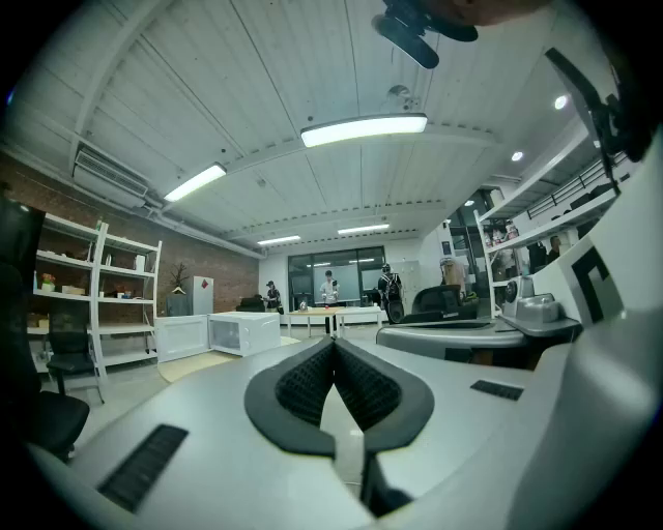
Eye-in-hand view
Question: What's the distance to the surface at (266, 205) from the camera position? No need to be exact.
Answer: I'd estimate 10 ft.

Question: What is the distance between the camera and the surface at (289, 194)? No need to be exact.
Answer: It's roughly 9 ft from the lens.

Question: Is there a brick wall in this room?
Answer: Yes, there is a brick wall on the left side.

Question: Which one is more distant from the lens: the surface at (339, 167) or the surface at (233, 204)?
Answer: It's the surface at (233, 204).

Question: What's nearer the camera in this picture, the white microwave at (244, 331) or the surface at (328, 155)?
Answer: That's the white microwave at (244, 331).

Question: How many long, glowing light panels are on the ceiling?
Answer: There are four long, glowing light panels on the ceiling.

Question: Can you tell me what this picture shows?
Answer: It's a wide-angle view of a bright workshop-like room with a dark padded gripper in front, shelves along the sides, white cabinets or boxes on the floor, and people in the background.

